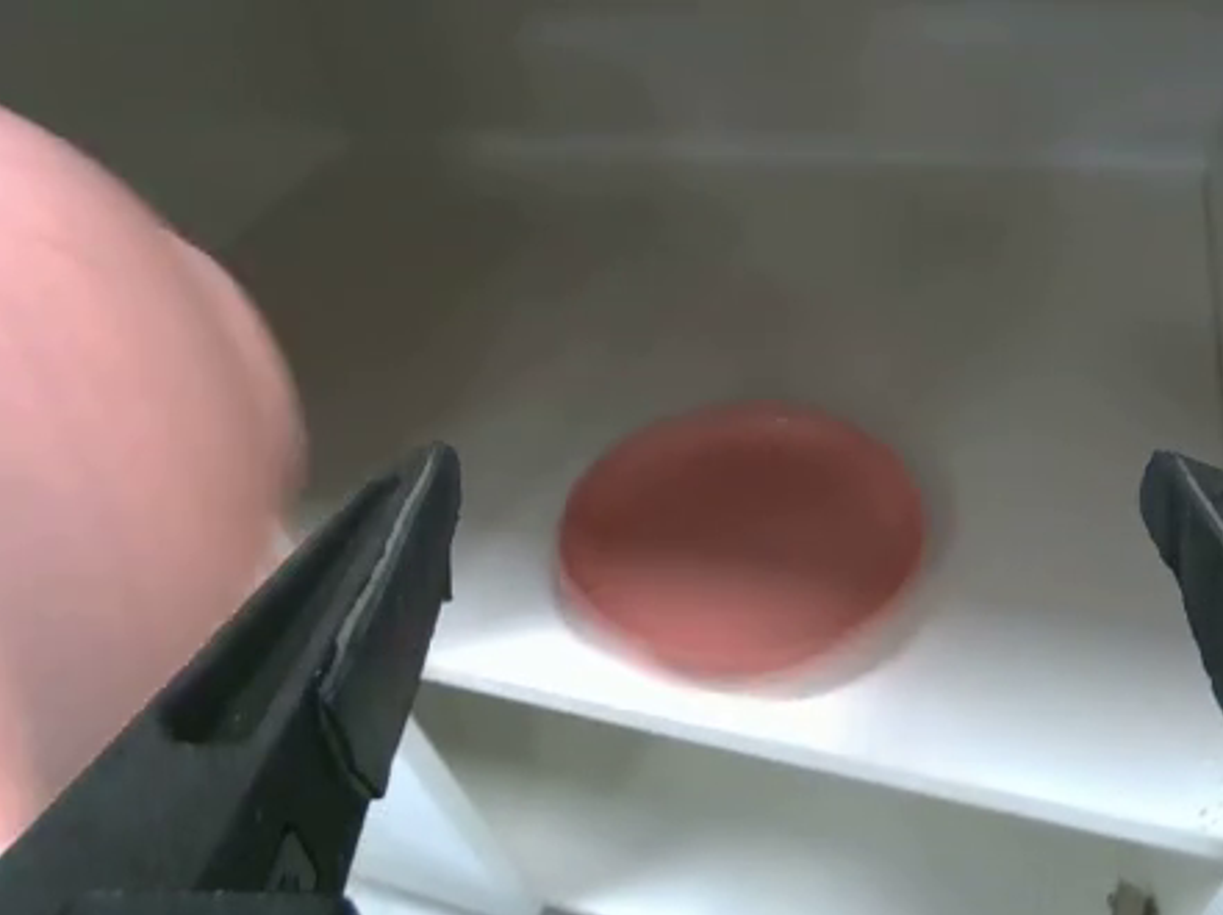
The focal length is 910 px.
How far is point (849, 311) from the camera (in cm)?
62.2
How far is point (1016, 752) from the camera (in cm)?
37.8
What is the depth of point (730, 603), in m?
0.423
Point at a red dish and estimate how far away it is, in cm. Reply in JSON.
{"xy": [741, 542], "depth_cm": 44.7}
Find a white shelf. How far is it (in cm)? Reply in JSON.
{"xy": [969, 725], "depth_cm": 38.9}
